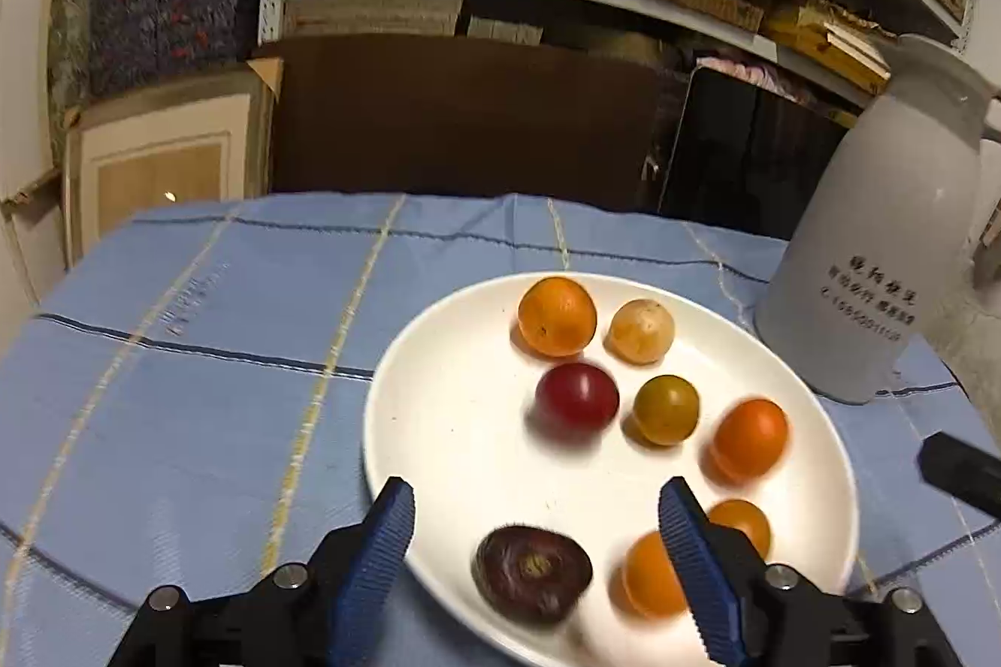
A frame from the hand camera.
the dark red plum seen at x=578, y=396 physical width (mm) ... 40
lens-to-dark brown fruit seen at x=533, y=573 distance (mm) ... 153
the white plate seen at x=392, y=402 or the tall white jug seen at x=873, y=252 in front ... white plate
